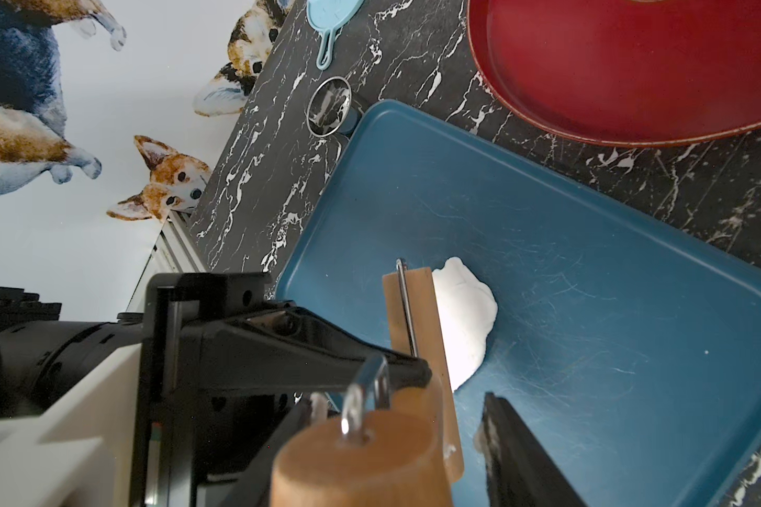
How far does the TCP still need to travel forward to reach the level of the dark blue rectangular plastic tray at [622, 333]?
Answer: 4.5 inches
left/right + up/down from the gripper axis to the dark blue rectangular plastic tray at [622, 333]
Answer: 5.7 inches to the right and 3.2 inches down
